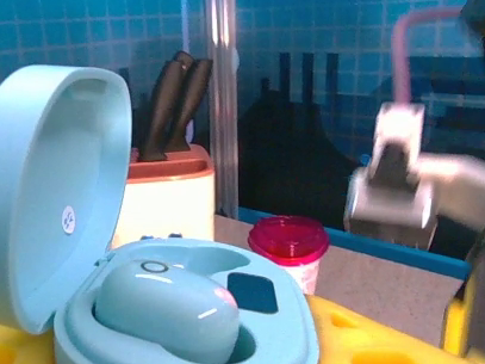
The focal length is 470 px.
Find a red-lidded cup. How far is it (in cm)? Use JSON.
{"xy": [296, 241], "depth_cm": 53.3}
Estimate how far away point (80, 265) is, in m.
0.085
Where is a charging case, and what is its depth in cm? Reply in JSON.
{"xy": [44, 166], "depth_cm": 7.3}
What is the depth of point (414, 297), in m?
0.597
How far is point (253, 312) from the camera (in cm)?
7.1
